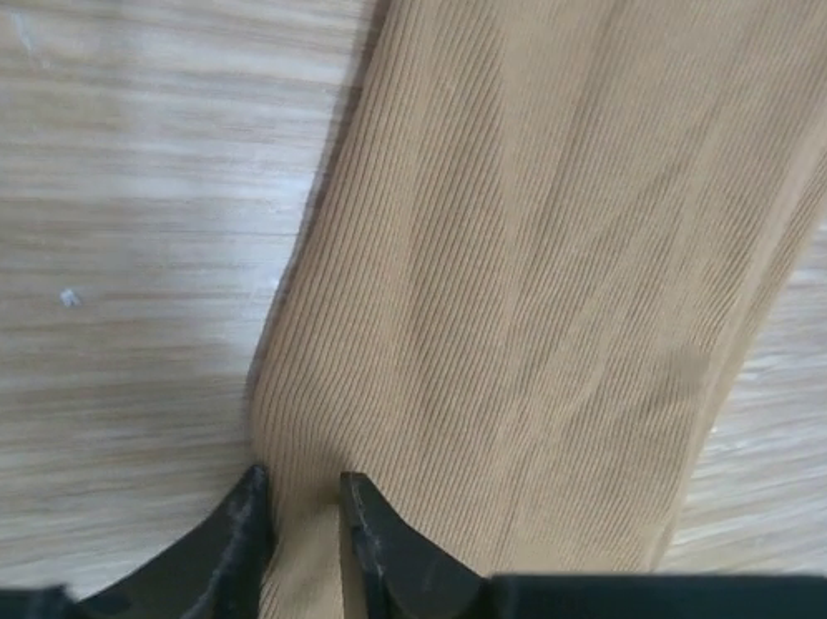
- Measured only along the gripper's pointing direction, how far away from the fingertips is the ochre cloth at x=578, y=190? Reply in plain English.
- 57mm ahead.
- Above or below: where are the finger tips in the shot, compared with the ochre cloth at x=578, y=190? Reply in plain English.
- The finger tips appear below the ochre cloth at x=578, y=190 in the shot.
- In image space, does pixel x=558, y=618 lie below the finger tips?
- Yes.
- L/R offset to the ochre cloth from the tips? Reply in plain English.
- 66mm right, more or less.
